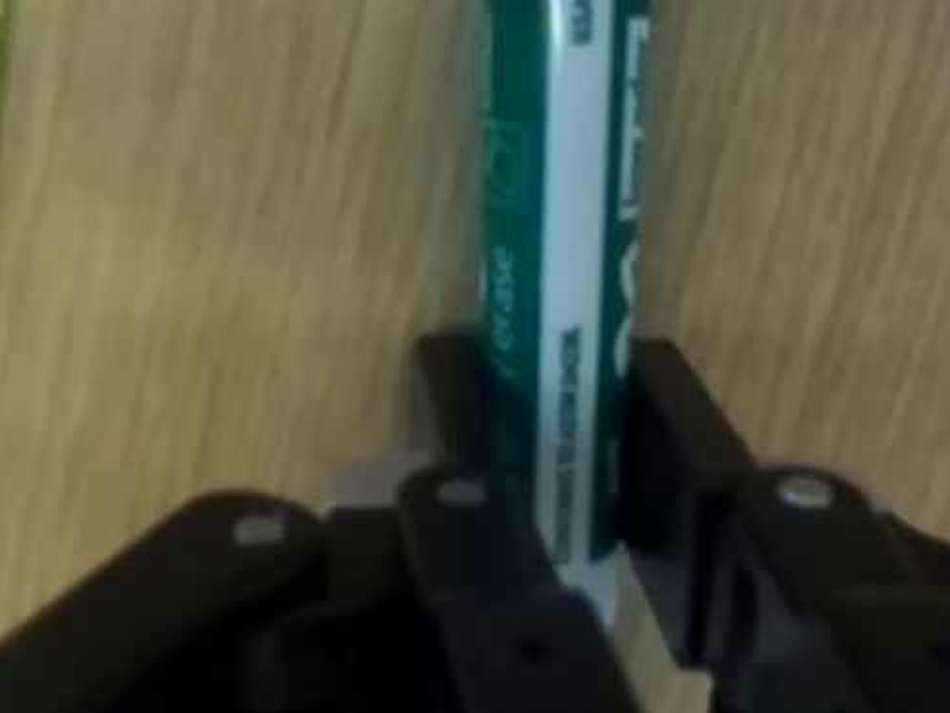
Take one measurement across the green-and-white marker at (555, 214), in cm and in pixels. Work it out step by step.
Physical size ≈ 1.6 cm
Endpoints: (483, 211), (635, 219)
Size in the image = sqrt((635 - 483)^2 + (219 - 211)^2) = 152 px
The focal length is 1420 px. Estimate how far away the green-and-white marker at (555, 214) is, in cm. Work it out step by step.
Depth = focal length * physical size / size in the image = 1420 * 1.6 / 152 = 14.9 cm
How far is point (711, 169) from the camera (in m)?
0.17
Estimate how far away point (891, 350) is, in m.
0.17
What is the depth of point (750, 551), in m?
0.12
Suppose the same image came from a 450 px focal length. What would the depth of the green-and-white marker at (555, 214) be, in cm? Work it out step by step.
Depth = focal length * physical size / size in the image = 450 * 1.6 / 152 = 4.7 cm
